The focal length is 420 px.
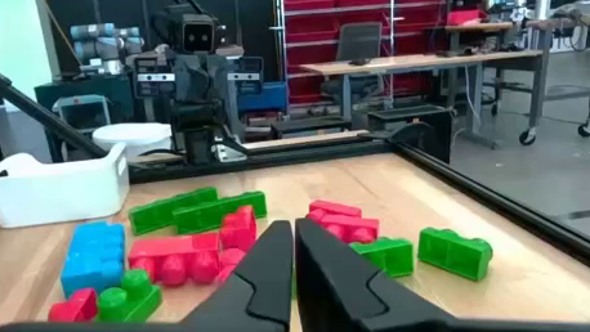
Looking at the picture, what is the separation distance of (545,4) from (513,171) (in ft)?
4.315

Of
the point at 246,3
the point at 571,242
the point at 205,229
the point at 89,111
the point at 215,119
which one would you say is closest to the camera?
the point at 571,242

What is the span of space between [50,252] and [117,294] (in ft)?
0.694

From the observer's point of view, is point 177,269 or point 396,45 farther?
point 396,45

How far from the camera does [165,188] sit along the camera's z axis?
2.275 ft

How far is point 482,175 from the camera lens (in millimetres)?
2870

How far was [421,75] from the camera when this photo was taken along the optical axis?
13.414 ft

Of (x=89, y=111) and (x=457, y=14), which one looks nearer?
(x=89, y=111)

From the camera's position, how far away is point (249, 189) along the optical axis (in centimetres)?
66.9

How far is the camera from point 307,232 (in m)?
0.097

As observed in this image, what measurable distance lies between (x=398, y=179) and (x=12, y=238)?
0.576 meters

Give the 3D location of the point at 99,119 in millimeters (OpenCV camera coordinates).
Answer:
(-1209, -291, 2460)

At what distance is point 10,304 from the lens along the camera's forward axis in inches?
15.45

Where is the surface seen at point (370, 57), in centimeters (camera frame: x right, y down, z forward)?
(65.9, -97.2, 380.2)

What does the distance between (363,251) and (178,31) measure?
404mm

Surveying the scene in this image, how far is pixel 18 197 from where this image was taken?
0.545 metres

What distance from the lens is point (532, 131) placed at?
11.243 ft

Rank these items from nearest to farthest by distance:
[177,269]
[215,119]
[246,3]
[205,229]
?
[177,269] < [205,229] < [215,119] < [246,3]

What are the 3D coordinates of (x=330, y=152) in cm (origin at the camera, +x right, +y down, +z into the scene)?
(6.4, -2.6, 79.8)

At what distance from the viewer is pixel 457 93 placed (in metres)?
4.080

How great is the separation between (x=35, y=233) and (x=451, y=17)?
13.618 feet

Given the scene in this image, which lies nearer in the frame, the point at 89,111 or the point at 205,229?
the point at 205,229

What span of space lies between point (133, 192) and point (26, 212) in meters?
0.167
